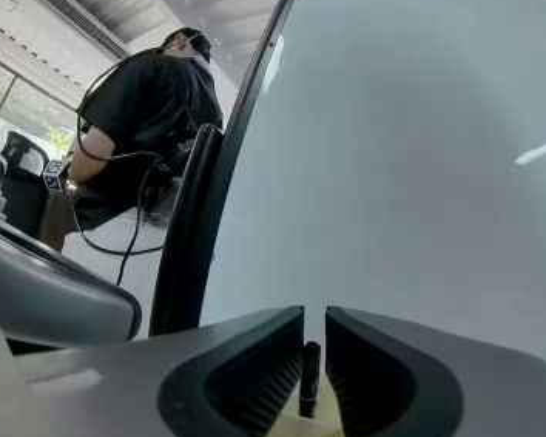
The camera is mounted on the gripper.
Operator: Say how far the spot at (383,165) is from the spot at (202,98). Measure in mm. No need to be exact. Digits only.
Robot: 710
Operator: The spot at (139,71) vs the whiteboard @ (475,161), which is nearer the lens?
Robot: whiteboard @ (475,161)
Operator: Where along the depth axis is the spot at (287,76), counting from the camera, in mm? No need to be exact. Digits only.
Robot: 203
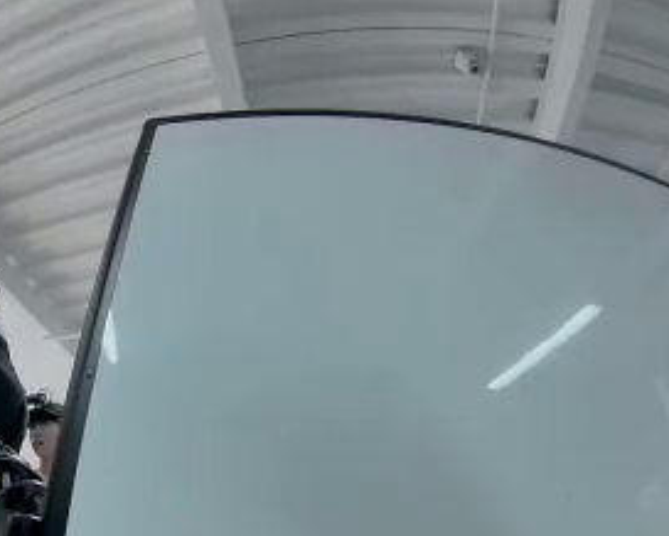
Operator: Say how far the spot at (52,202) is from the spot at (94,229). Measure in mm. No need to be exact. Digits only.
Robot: 291
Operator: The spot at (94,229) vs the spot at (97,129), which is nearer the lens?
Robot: spot at (97,129)
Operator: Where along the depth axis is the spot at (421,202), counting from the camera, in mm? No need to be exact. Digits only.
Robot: 460
